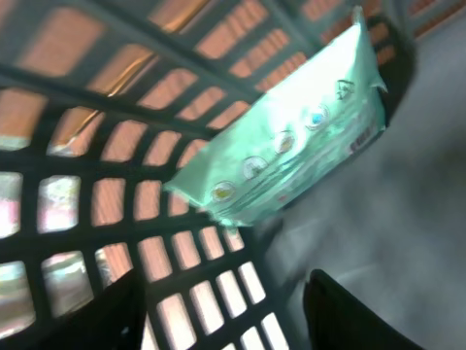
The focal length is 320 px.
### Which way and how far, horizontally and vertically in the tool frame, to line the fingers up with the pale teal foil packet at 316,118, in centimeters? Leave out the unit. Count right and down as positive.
[+4.1, -3.4]

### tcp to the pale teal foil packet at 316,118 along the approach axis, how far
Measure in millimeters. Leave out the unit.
64

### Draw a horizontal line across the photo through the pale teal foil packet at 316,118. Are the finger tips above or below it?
below

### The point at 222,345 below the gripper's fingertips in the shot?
yes

